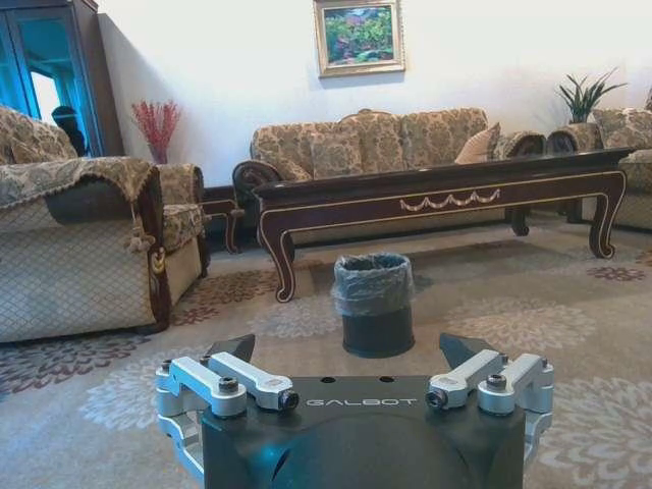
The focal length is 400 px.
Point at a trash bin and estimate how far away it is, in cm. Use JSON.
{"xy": [372, 292], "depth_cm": 114.0}
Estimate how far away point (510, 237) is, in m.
2.568
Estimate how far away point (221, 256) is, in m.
2.950
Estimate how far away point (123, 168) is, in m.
1.340
